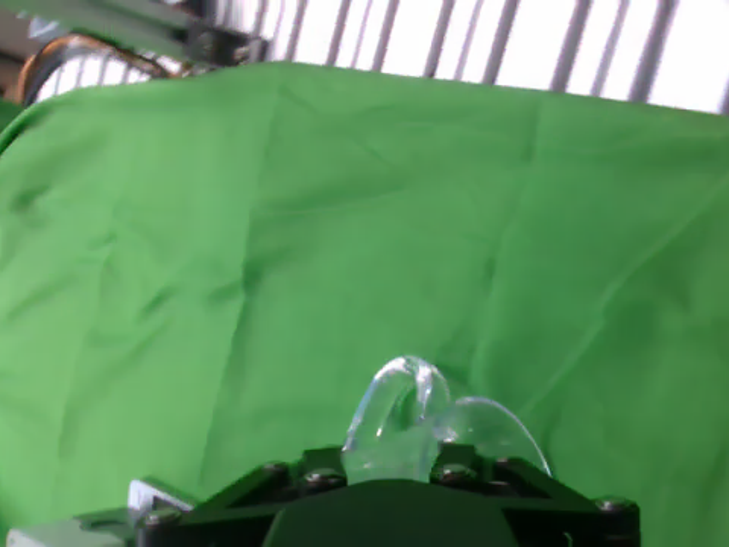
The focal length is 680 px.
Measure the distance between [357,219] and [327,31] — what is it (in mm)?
112

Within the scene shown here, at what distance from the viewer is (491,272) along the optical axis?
32.3 cm

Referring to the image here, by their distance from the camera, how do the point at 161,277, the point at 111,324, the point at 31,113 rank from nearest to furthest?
the point at 161,277 → the point at 111,324 → the point at 31,113

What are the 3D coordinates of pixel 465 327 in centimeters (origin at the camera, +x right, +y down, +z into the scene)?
(4.9, 2.6, 33.4)

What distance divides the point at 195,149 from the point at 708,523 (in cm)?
36.9

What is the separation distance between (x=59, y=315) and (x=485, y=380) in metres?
0.414

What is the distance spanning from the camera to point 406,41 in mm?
359

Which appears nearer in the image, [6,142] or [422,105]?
[422,105]

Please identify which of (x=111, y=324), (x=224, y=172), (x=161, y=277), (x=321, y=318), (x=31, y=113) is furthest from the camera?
(x=31, y=113)

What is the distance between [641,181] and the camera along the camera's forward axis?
0.907 ft

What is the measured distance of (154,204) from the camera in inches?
19.81

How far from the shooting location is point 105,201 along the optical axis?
54.6 cm

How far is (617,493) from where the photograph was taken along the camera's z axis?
28.6cm

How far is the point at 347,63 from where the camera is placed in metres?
0.385

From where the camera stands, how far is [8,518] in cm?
66.3

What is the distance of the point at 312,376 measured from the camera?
0.404 metres

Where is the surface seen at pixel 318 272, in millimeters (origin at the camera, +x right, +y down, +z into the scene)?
(-27, 0, 398)

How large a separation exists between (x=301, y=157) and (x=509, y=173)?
0.455 feet

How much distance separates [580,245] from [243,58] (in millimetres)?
259

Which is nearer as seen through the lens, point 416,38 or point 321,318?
point 416,38

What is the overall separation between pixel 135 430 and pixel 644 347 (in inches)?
15.23

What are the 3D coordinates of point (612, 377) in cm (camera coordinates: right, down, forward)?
(10.5, 4.4, 28.6)

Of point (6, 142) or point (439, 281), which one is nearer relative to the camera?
point (439, 281)
